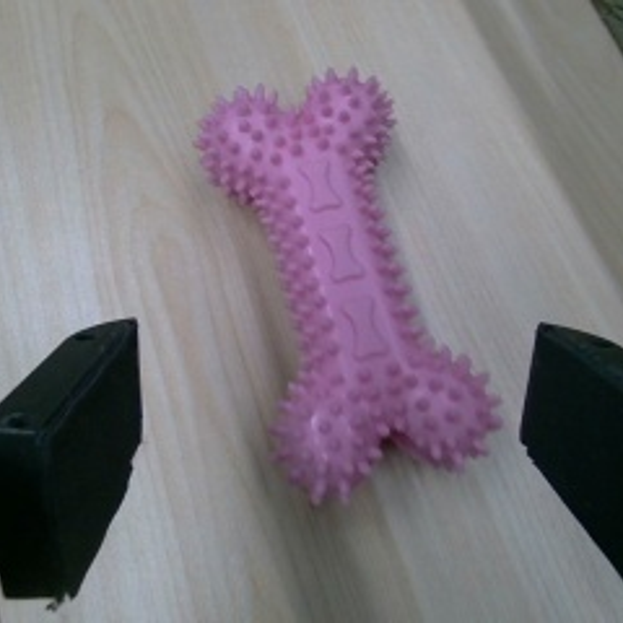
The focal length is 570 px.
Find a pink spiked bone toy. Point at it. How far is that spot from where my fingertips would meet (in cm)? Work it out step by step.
Where the fingertips would meet: pixel (321, 354), depth ~ 11.2 cm
Pink spiked bone toy: pixel (382, 388), depth ~ 13.8 cm
Ahead = object depth - fingertip depth = 13.8 - 11.2 = 2.6 cm
Right of the fingertips ~ 1.7 cm
Down from the fingertips ~ 1.0 cm
Total distance = sqrt(ahead**2 + right**2 + down**2) = sqrt(2.6**2 + 1.7**2 + 1.0**2) = 3.3 cm
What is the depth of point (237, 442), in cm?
16.1
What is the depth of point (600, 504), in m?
0.080
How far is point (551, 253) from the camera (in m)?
0.175
